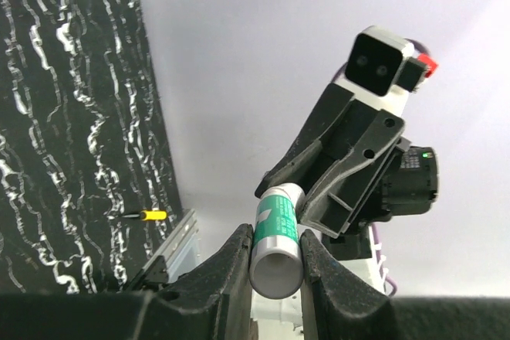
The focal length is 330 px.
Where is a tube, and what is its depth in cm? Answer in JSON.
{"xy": [277, 266], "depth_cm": 11.5}
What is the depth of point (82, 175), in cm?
49.5
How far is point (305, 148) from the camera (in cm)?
22.3
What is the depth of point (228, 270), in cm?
9.1
